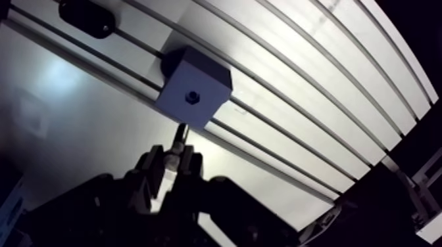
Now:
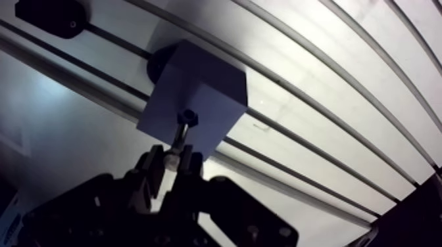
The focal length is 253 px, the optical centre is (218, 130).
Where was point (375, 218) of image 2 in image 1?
[338, 196]
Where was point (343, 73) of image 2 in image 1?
[301, 72]
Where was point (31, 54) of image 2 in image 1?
[62, 49]
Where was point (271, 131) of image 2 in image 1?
[248, 114]
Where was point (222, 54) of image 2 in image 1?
[215, 56]
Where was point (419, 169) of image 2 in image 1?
[371, 151]
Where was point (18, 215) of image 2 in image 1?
[20, 199]
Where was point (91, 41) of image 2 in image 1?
[117, 41]
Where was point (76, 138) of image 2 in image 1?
[94, 120]
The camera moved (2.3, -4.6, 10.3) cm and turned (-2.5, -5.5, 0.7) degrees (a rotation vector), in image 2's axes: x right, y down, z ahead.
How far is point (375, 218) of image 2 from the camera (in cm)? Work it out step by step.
Match in image 1: (338, 196)
Lens distortion: too large to triangulate
Depth: about 40.6 cm
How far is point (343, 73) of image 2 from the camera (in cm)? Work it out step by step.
Match in image 1: (301, 72)
Lens distortion: too large to triangulate
Depth: about 25.6 cm
